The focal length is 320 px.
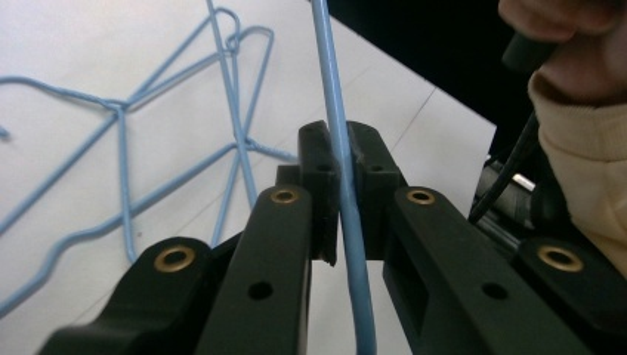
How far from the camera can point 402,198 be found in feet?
0.263

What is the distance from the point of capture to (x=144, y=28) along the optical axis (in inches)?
13.44

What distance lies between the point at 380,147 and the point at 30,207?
23.3cm

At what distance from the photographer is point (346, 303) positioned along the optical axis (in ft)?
0.800

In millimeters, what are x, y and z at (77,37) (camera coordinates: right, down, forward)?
(-224, -133, 302)

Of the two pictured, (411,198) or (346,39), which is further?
(346,39)

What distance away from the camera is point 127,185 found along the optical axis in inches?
9.38

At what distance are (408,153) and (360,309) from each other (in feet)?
1.018

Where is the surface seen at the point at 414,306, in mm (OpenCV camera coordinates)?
(23, 29, 73)

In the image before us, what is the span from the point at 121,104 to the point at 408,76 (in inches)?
14.70

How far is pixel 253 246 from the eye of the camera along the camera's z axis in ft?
0.209

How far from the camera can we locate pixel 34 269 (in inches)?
7.45

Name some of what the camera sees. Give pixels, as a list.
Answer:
- blue wire hanger (346, 184)

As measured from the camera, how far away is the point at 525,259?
0.062 meters

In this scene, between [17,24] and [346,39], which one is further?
[346,39]

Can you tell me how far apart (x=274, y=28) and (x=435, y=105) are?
0.245m

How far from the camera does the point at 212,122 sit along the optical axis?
11.82 inches

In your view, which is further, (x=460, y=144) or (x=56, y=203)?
(x=460, y=144)
